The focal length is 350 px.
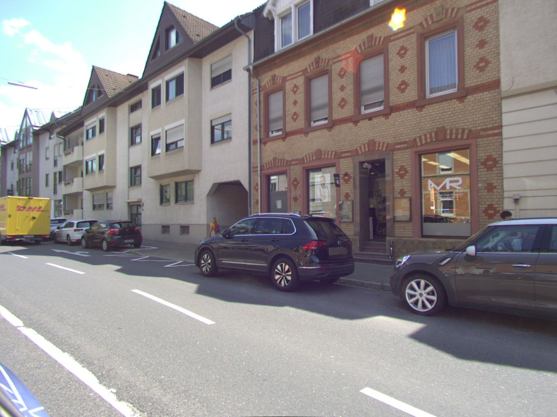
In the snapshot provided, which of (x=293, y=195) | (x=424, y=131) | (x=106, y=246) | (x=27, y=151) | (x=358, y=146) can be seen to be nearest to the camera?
(x=424, y=131)

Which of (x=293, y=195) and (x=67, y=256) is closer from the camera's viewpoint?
(x=293, y=195)

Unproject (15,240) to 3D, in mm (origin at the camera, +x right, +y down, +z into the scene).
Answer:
(-14637, 1759, 19589)

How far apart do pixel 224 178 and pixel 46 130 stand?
105 ft

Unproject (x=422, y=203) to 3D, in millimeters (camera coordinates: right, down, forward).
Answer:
(4218, -146, 10075)

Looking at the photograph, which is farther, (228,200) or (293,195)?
(228,200)

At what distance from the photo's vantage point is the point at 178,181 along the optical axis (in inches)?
759

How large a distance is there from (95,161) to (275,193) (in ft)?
61.3

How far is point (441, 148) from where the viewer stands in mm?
9641

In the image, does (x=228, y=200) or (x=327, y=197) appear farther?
(x=228, y=200)

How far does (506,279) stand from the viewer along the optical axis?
479 cm

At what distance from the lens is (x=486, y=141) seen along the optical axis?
8830 mm

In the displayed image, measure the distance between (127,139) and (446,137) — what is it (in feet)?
70.9

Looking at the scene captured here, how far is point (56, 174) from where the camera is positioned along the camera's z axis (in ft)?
118

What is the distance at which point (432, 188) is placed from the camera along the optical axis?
994 centimetres

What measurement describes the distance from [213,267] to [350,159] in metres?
5.80

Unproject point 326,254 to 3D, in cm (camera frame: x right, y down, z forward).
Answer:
(99, 93, 710)

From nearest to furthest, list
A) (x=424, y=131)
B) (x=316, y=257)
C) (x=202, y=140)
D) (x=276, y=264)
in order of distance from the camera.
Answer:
(x=316, y=257)
(x=276, y=264)
(x=424, y=131)
(x=202, y=140)

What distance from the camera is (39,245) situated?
20.9 metres

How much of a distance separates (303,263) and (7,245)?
69.7ft

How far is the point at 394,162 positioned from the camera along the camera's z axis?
1059 cm

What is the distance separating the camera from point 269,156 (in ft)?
47.0

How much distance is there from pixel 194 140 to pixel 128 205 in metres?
8.48
